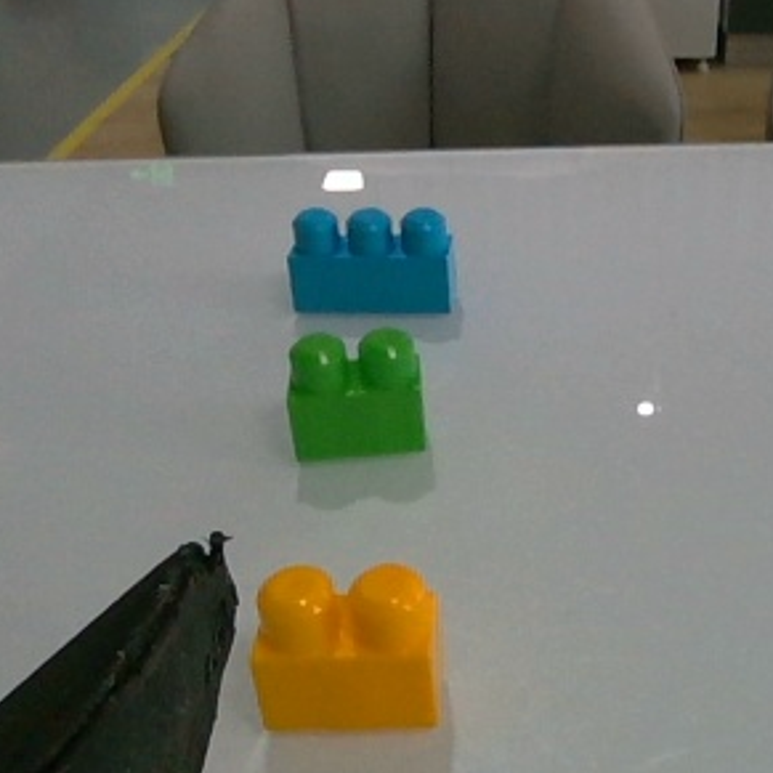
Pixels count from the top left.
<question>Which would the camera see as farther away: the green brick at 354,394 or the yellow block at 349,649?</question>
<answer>green brick</answer>
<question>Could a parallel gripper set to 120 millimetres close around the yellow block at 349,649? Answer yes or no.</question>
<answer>Yes.</answer>
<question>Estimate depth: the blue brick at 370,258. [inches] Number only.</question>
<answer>24.4</answer>
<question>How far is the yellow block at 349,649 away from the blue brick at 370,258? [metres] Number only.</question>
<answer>0.295</answer>
